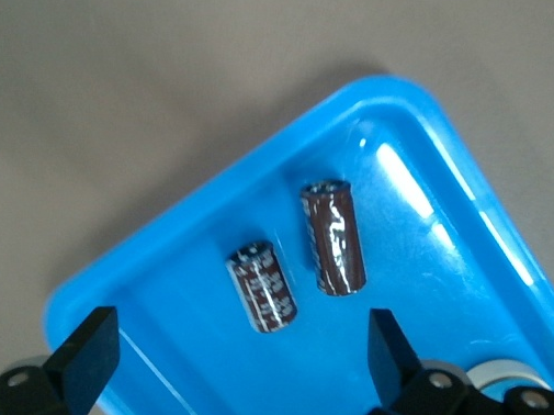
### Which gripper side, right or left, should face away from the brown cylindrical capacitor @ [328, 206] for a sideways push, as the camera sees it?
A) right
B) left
B) left

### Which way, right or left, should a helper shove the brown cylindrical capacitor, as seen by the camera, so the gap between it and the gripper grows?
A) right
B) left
A) right

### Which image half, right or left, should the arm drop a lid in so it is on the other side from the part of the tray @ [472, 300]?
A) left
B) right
A) left

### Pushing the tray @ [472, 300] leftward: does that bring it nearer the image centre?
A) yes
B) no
A) yes

